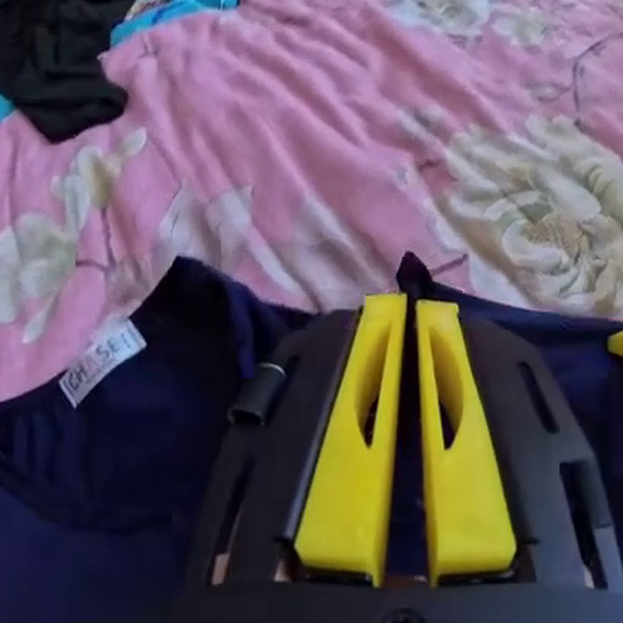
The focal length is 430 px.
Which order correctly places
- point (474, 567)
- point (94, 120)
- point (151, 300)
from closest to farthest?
point (474, 567)
point (151, 300)
point (94, 120)

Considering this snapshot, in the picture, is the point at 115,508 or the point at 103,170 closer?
the point at 115,508

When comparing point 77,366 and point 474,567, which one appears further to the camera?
point 77,366

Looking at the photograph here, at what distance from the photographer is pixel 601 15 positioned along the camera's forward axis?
0.37 m

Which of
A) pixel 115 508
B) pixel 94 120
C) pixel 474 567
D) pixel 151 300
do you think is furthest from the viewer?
pixel 94 120

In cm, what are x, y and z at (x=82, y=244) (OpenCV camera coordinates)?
(-17.7, -4.8, 30.7)

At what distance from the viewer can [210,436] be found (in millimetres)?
238

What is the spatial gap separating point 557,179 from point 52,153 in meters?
0.45

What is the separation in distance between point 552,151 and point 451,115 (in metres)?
0.09

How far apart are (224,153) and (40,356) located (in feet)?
0.65

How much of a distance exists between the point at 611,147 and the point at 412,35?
8.69 inches

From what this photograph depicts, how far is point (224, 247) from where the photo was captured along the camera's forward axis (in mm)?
292

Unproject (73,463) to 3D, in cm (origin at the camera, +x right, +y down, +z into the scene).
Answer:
(-14.8, 8.9, 23.5)

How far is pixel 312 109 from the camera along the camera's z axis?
328 mm

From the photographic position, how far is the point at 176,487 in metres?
0.23

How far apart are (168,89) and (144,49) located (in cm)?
10.8

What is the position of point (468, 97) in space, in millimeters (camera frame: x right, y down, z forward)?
(127, -186, 321)

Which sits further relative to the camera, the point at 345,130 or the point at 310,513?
the point at 345,130

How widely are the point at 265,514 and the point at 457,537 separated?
0.03 metres

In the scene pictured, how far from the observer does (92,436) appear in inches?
9.52

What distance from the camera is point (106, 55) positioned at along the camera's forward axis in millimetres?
417

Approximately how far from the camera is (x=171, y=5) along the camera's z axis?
0.46 meters

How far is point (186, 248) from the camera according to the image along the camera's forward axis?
29.3 centimetres
